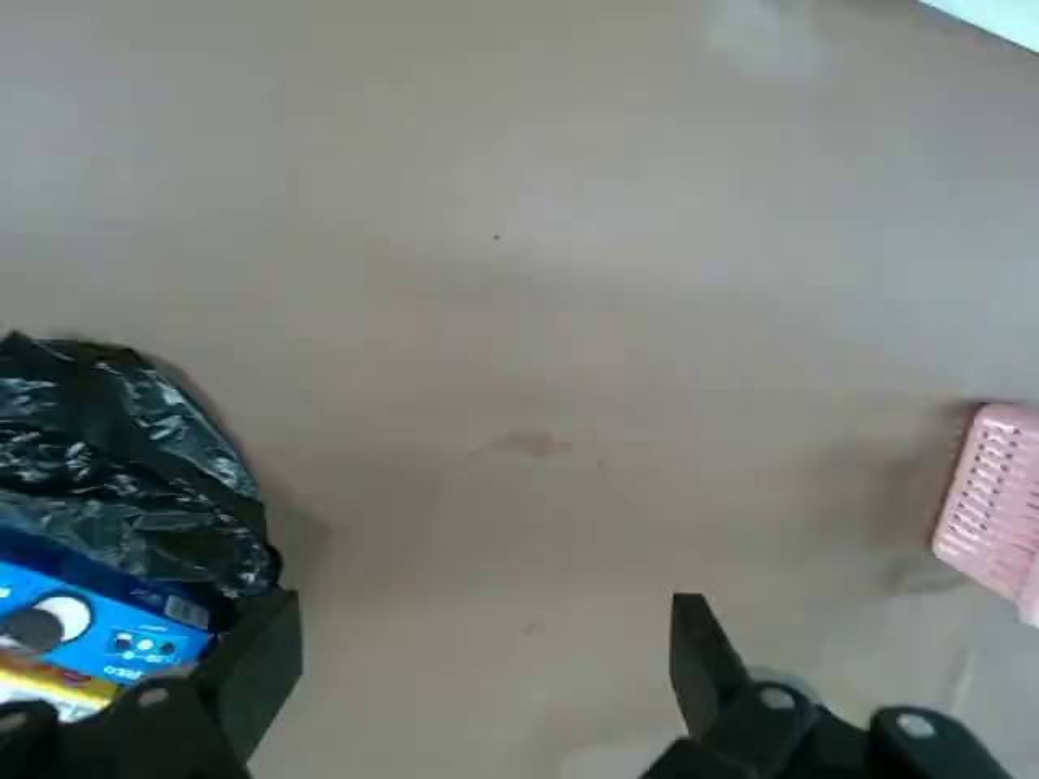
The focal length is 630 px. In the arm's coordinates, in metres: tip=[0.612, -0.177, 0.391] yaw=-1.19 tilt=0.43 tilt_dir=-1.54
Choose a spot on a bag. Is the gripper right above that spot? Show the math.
Bag: pixel (119, 471)
Spot straight below the gripper: (328, 343)
Gap right in the picture ≈ -0.142 m
Gap up in the picture ≈ -0.055 m
Picture right, in the arm's axes = (cos(yaw), sin(yaw)) = (cos(-1.19), sin(-1.19)) = (0.372, -0.928)
Picture up, in the arm's axes = (-sin(yaw), cos(yaw)) = (0.928, 0.372)
Move = gap right × picture right + gap up × picture up = -0.142 × (0.372, -0.928) + (-0.055) × (0.928, 0.372) = (-0.104, 0.111) m
Goal = tip + move = (0.612, -0.177) + (-0.104, 0.111) = (0.508, -0.066) m
Length of the move = √((-0.104)² + 0.111²) = 0.152 m
Lined up (within 0.02 m)? 0.152 ≥ 0.02, so no
